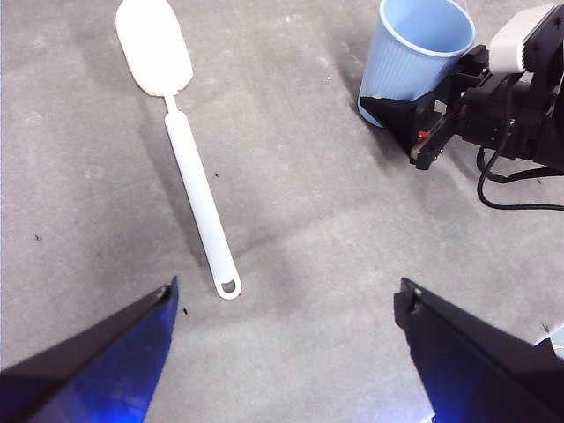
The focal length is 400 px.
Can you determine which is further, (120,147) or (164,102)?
(164,102)

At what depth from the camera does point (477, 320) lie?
3.99 inches

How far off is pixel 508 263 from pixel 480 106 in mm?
163

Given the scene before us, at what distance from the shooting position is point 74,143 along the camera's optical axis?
1.122 feet

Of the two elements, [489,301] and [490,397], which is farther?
[489,301]

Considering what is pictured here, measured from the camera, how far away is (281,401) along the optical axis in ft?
0.96

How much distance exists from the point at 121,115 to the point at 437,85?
0.28 meters

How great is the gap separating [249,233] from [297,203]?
0.05m

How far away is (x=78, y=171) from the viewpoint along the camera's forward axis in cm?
33.3

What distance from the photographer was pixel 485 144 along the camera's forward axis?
330mm

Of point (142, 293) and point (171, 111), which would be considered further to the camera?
point (171, 111)

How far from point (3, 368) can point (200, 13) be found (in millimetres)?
373

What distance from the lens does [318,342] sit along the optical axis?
31.6 centimetres

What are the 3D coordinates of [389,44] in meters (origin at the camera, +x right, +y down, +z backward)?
(0.084, -0.140, -0.335)

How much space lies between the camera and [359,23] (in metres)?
0.48

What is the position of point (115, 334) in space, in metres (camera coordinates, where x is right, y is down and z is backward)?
(-0.040, 0.028, -0.093)

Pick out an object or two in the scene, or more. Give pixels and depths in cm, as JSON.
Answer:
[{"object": "cup brush", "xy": [189, 177], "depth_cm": 33.0}]

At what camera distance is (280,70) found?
1.398 feet
